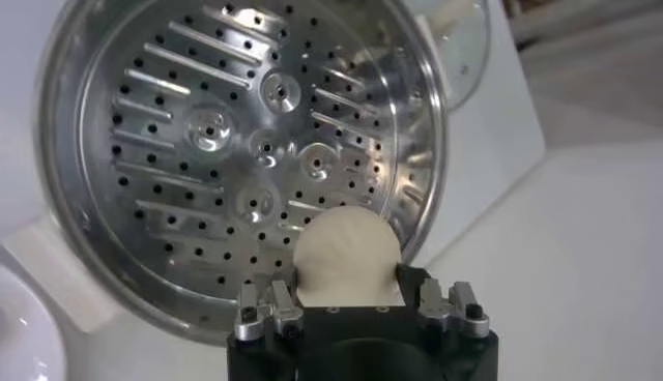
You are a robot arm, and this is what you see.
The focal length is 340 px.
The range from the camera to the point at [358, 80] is 35 cm.
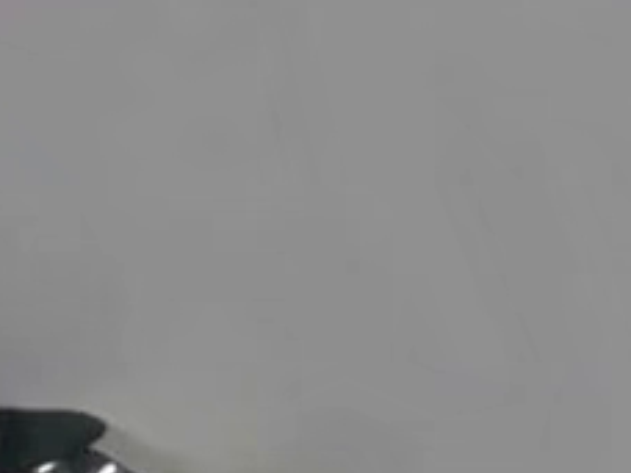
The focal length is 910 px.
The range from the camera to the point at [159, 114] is 78 cm.
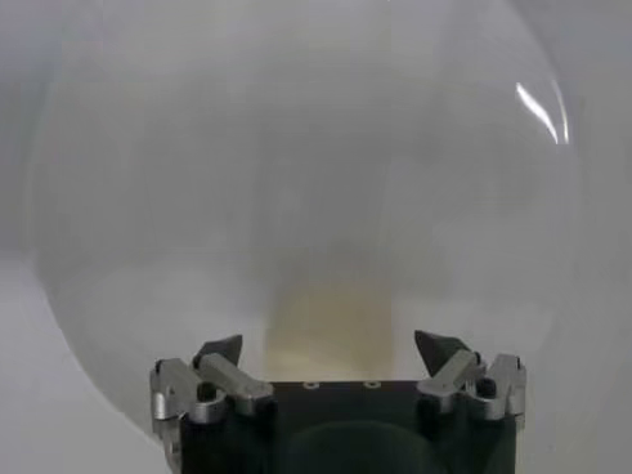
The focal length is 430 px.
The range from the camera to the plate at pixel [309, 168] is 25 cm.
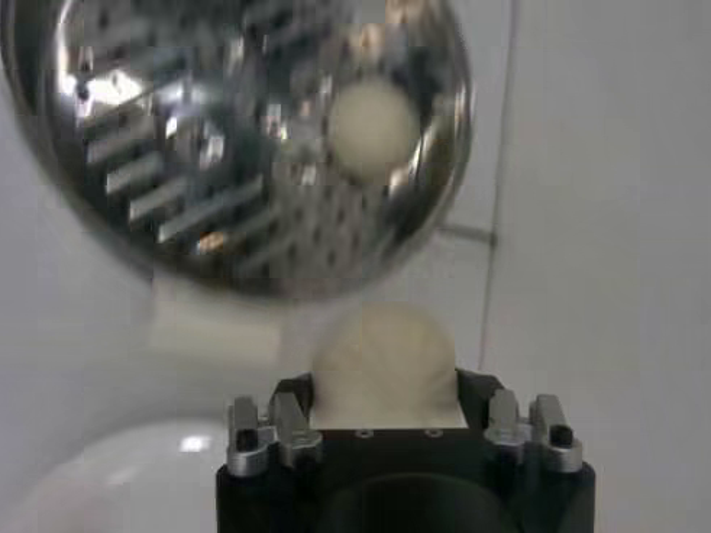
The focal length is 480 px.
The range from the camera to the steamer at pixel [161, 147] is 34 cm.
